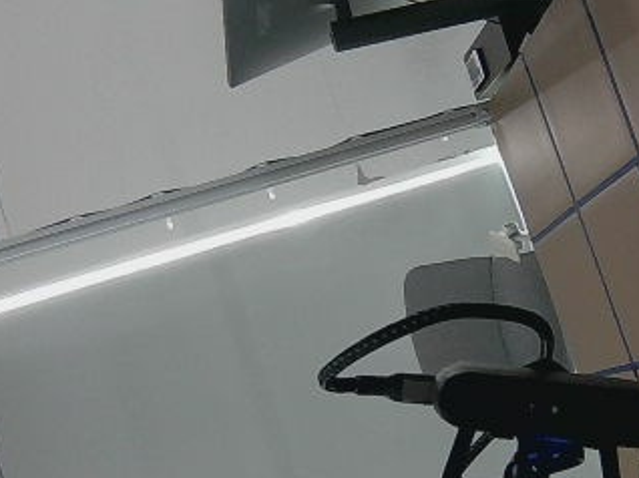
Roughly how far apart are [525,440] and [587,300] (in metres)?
1.070

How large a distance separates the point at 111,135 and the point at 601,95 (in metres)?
1.894

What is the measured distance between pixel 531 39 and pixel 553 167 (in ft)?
0.607

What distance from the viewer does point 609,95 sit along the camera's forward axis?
43.39 inches

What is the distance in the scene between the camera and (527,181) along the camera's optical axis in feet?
4.832

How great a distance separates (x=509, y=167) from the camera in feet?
5.060

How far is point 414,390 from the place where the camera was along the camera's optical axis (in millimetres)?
345

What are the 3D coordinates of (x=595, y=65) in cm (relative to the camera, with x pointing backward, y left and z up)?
(-111.8, -33.1, 20.9)

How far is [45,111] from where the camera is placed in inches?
109.37

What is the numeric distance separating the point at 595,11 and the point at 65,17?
2.074m

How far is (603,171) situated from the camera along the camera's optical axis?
3.868 ft

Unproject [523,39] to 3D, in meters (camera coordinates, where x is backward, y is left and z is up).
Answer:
(-1.352, -0.293, 0.287)

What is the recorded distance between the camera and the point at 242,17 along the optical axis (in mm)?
1274

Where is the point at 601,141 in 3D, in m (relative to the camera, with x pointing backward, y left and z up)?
(-1.162, -0.354, 0.123)

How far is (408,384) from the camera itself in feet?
1.139

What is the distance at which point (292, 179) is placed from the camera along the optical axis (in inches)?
62.33

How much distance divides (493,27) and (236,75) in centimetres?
39.2
